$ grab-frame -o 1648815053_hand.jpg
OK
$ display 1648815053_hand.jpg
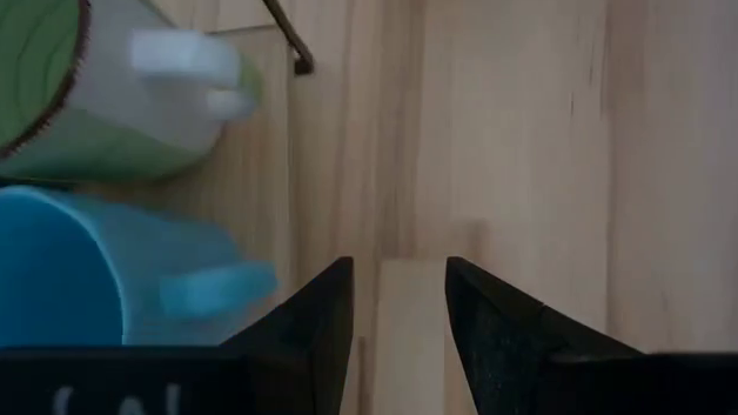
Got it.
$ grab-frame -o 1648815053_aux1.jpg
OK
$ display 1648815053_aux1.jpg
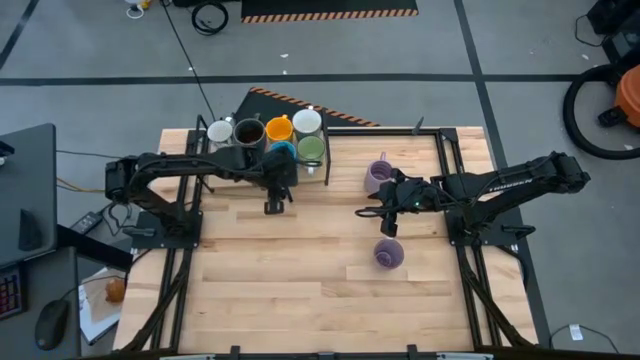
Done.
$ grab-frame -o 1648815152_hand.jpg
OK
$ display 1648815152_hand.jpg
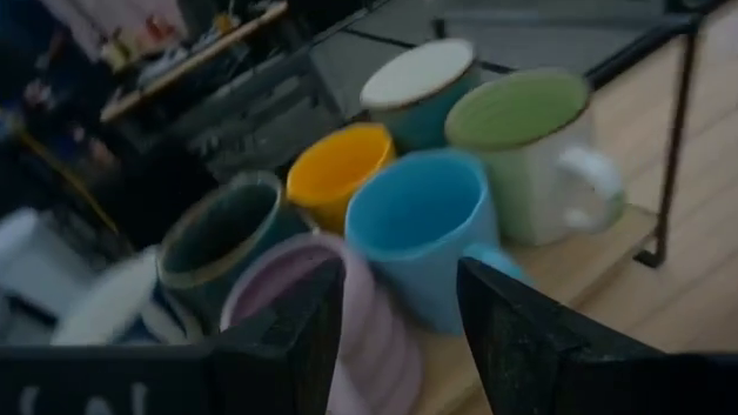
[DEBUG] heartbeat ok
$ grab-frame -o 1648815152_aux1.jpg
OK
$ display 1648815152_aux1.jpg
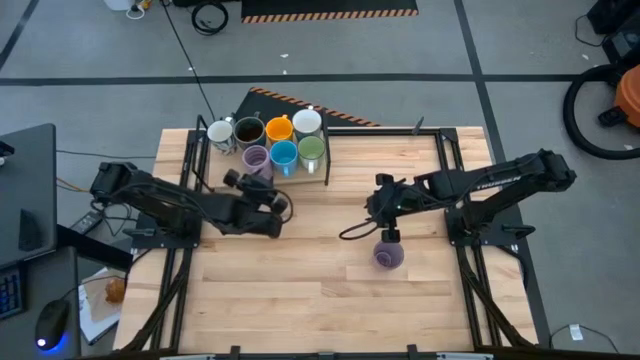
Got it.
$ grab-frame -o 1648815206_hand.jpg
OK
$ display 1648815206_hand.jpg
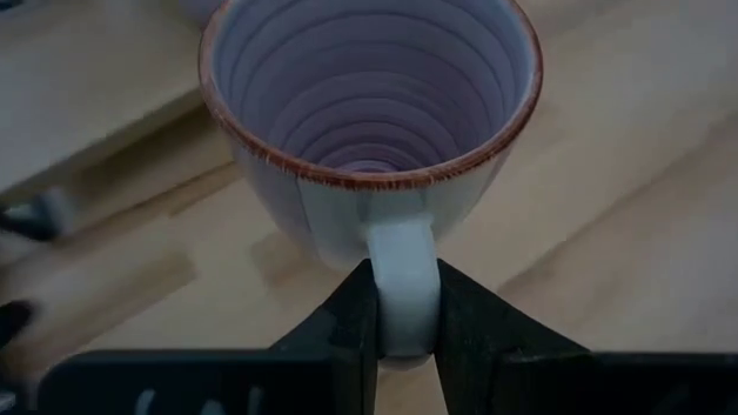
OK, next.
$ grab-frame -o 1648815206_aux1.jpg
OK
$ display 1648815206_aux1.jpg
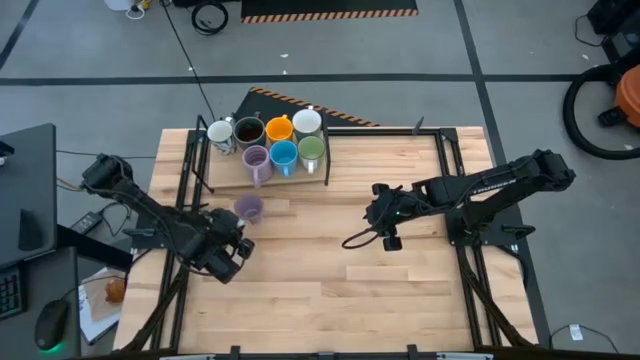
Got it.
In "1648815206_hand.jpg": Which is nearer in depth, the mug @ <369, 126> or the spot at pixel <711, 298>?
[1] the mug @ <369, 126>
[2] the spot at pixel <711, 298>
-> 1
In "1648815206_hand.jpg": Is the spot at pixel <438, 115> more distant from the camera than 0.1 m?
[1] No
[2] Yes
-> 2
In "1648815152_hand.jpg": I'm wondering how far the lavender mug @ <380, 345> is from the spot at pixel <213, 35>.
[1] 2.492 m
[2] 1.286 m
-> 1
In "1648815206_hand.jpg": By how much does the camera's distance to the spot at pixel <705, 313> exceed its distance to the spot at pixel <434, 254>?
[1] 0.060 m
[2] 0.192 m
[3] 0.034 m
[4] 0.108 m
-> 4
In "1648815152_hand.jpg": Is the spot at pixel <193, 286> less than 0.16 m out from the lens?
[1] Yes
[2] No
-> 2
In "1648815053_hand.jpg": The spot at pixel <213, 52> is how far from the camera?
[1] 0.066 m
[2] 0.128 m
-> 2
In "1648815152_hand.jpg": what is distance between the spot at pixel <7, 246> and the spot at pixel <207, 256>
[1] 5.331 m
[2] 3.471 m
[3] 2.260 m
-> 3
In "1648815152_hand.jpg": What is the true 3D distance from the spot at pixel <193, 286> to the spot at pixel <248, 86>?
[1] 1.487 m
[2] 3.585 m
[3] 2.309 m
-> 3
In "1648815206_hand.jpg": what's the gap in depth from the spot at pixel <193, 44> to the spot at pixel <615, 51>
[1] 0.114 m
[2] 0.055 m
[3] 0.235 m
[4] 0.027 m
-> 2
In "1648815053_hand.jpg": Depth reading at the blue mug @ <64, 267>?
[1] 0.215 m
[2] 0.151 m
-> 2
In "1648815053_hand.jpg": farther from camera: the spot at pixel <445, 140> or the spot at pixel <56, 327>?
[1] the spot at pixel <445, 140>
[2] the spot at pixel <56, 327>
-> 1
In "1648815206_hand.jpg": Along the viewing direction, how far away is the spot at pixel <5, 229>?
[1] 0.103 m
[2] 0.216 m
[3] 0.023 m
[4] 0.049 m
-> 2
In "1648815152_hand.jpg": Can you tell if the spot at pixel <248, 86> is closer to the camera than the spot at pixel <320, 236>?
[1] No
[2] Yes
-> 1
